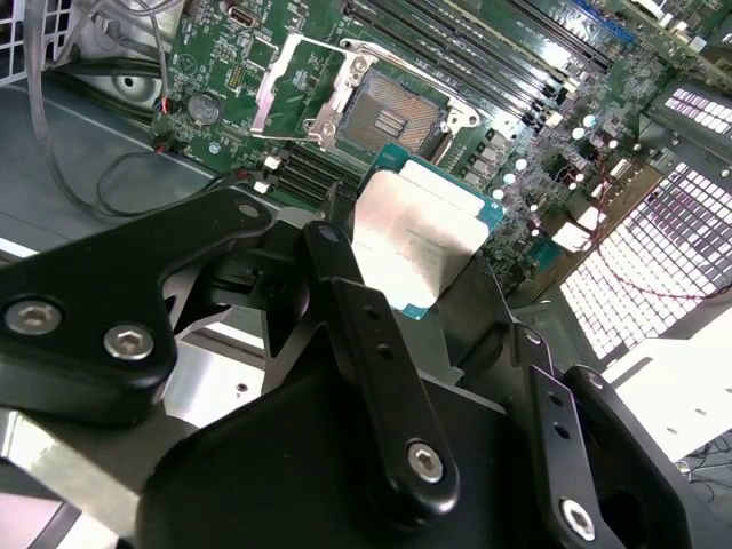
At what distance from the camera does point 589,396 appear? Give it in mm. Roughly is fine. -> 106
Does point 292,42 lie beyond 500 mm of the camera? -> no
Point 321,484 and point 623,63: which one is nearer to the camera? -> point 321,484
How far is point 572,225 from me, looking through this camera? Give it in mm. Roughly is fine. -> 316
